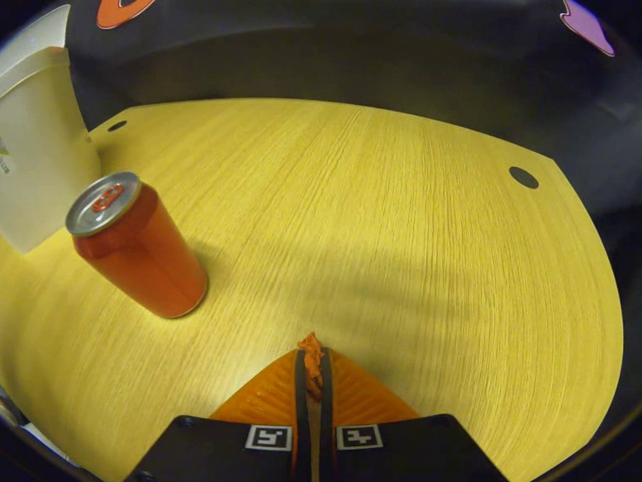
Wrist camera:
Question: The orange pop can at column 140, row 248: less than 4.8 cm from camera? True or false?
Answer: False

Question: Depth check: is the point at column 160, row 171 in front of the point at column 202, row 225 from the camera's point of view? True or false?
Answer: False

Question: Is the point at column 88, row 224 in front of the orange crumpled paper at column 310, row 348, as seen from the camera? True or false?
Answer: True

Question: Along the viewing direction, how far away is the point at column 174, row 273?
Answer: 15.0 cm

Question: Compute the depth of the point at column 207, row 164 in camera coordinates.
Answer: 30.5 cm

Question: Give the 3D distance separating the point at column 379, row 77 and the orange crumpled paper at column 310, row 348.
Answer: 46.8 cm

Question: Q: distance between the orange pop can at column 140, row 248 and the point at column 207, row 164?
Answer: 22.4 cm

